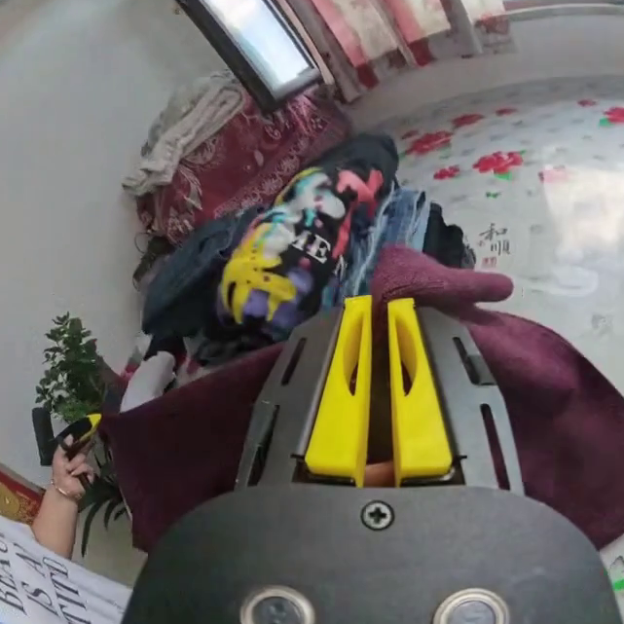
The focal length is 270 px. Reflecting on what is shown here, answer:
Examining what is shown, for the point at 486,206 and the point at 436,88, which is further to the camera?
the point at 436,88

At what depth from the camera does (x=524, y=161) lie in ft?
1.937

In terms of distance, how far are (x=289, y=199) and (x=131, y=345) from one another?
1506mm

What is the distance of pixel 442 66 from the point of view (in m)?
0.972

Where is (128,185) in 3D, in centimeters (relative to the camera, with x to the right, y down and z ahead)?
(-105.7, -67.7, 128.6)

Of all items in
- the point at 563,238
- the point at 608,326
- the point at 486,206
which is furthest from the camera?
the point at 486,206

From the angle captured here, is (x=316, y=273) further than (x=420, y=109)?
No

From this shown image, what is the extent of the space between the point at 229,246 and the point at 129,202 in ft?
4.135

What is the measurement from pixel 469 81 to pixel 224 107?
1288 millimetres

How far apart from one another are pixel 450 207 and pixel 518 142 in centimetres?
42.3

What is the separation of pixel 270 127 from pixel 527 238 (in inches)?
53.62

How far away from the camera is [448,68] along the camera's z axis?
969mm

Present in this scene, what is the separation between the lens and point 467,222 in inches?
23.49

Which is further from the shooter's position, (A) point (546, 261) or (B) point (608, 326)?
(A) point (546, 261)

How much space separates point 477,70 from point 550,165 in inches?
36.87

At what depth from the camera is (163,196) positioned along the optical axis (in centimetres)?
114.0

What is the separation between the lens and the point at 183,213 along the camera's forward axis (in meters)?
1.134

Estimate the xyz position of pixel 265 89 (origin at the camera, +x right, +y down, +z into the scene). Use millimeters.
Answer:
(-291, -1132, 1150)

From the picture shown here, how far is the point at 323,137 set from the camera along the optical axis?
1386 millimetres

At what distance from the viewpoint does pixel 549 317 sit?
0.350 m

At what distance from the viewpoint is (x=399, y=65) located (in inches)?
41.01

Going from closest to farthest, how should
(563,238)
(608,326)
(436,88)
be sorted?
(608,326), (563,238), (436,88)

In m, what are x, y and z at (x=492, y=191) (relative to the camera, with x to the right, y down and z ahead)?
(0.486, -0.336, 0.607)
